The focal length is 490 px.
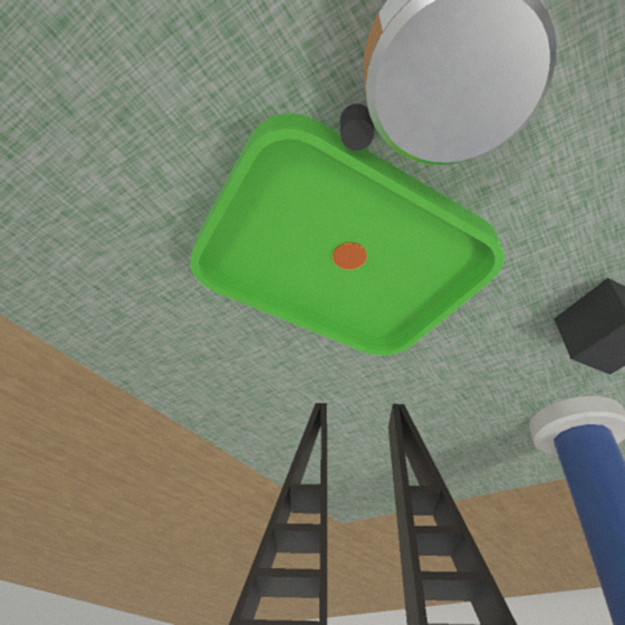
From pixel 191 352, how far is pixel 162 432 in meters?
1.741

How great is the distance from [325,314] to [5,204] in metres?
0.233

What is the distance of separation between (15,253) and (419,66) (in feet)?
0.989

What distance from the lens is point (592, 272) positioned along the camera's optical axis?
0.351 metres

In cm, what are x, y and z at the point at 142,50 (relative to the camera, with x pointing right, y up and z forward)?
(-8.6, 13.3, 24.7)

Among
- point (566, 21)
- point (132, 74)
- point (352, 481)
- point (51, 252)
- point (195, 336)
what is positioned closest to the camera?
point (566, 21)

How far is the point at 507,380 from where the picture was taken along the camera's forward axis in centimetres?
45.1

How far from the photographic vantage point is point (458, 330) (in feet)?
1.318

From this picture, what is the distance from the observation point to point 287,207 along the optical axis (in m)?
0.312

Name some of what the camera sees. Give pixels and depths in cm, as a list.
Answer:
- can (457,75): 21.9 cm
- cap (356,127): 25.5 cm
- block (596,327): 34.8 cm
- coin (349,256): 33.8 cm
- tray (327,212): 31.4 cm

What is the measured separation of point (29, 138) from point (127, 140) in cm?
5.8

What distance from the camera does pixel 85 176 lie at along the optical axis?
0.302m

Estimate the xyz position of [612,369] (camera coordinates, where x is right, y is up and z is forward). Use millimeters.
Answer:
(226, -43, 367)

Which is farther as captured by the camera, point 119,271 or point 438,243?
point 119,271

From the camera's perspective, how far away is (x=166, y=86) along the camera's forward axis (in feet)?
0.853

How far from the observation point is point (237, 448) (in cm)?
56.3

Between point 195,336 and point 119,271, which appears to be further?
point 195,336

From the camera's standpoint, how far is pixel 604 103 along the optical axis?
0.261 metres
